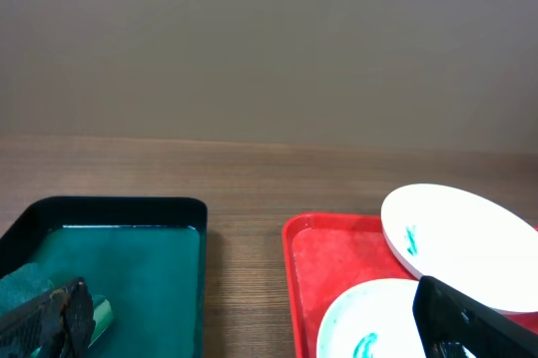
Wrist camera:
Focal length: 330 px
Which is the closer one to the gripper tips, the green sponge located at column 26, row 283 or the white plate located at column 458, row 239?
It's the green sponge that's closer.

